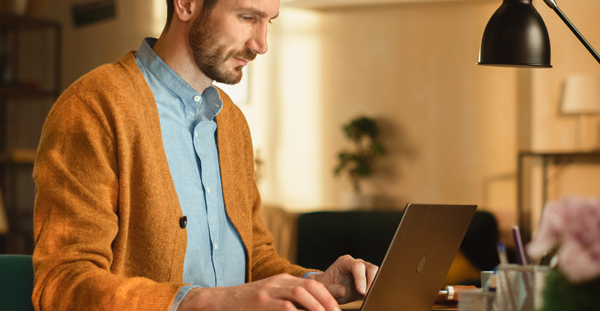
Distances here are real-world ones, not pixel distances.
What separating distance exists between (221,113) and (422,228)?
0.85 m

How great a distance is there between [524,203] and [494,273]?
4.85 metres

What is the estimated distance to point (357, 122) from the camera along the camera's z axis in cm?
661

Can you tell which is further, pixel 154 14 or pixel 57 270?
pixel 154 14

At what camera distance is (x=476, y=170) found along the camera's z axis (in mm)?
6466

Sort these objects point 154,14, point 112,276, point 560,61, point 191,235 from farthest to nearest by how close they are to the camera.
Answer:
point 154,14
point 560,61
point 191,235
point 112,276

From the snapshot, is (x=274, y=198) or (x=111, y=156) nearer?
(x=111, y=156)

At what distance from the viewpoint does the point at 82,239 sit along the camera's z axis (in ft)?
6.14

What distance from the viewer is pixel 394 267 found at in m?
1.72

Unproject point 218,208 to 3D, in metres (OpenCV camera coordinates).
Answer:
(-0.18, 0.12, 2.30)

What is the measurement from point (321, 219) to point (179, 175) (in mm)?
2669

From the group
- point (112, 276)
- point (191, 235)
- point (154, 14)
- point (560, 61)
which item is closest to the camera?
point (112, 276)

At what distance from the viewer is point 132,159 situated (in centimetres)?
203

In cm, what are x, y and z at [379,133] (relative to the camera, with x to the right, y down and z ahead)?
(53, -15, 671)

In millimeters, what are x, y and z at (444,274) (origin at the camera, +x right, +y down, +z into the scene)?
(285, 235, 2020)

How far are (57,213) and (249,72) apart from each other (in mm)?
5234

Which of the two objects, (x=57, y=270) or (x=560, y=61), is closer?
(x=57, y=270)

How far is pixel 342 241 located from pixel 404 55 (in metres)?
2.21

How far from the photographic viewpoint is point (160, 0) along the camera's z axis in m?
7.38

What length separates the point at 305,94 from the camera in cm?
693

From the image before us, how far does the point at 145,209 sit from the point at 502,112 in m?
4.66

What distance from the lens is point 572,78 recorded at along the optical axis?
585cm

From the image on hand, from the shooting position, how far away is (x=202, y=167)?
7.43 feet
